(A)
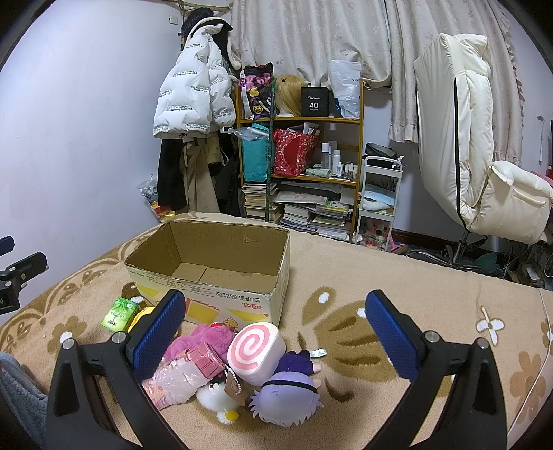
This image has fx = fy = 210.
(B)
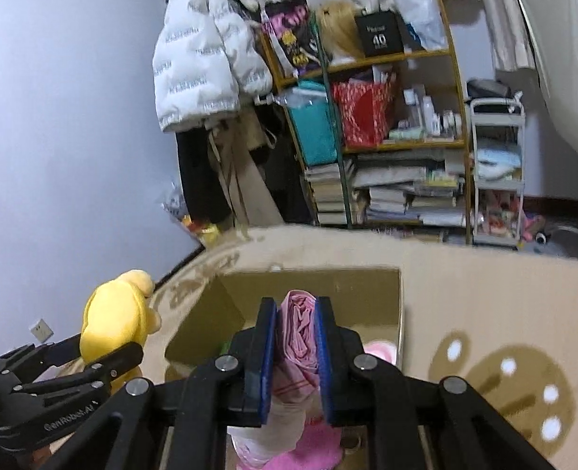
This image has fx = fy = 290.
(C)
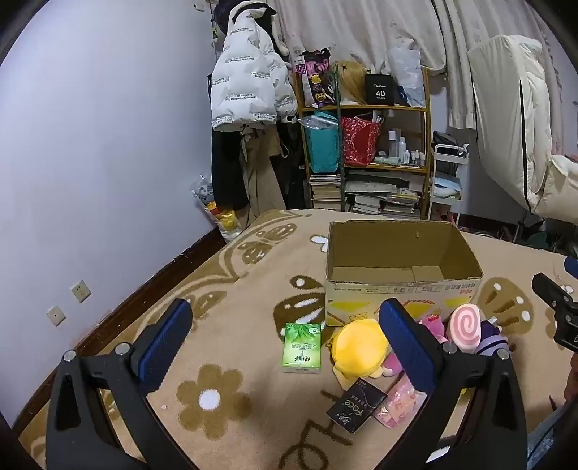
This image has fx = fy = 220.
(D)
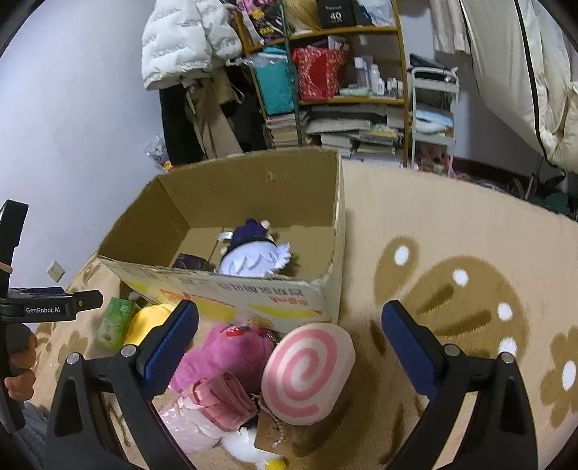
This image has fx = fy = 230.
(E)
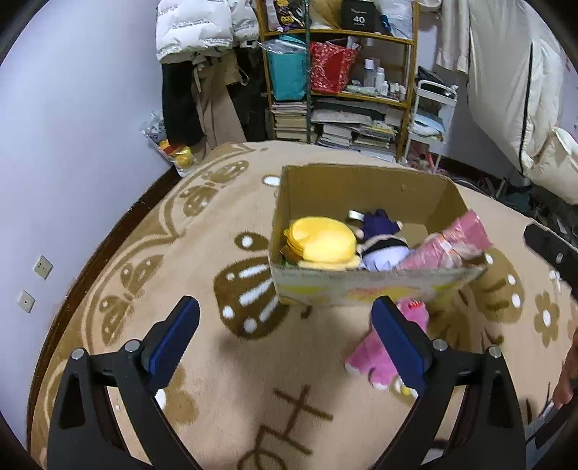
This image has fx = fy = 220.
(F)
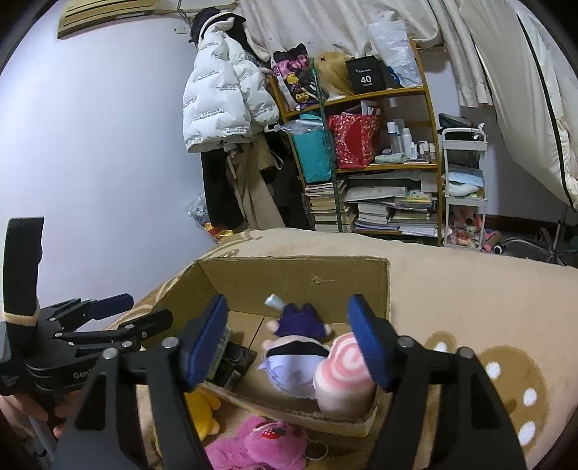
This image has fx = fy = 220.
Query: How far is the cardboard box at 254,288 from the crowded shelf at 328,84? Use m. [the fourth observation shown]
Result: approx 0.971 meters
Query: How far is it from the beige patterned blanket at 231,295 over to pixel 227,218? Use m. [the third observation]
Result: Close to 0.920 meters.
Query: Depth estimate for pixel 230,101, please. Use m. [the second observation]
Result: Around 0.908 meters.
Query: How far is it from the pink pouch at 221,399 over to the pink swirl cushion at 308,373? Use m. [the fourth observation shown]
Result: It's about 0.065 meters.
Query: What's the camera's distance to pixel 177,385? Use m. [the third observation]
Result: Looks like 0.256 meters.
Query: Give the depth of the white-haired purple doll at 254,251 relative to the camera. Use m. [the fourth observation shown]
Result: It's roughly 0.218 meters from the lens.
